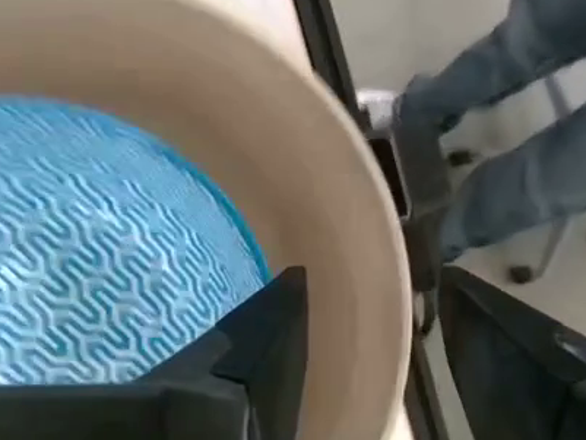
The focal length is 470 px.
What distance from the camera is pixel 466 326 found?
86 mm

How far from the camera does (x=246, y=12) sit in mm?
219

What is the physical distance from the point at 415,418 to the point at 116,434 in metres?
0.231

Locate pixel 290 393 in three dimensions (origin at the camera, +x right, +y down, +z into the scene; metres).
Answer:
(0.000, 0.030, 0.084)

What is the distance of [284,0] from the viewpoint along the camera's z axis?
227mm

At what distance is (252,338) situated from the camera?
2.82 inches

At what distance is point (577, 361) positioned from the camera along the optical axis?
0.199 feet

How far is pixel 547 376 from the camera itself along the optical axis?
60mm

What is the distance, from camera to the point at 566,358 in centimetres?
6.1

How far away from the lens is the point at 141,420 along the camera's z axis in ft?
0.121

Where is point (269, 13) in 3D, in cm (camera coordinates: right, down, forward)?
(-1.1, -9.8, 22.4)

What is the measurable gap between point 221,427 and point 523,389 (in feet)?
0.144

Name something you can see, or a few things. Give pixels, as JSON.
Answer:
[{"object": "light blue patterned bowl", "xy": [34, 247]}]
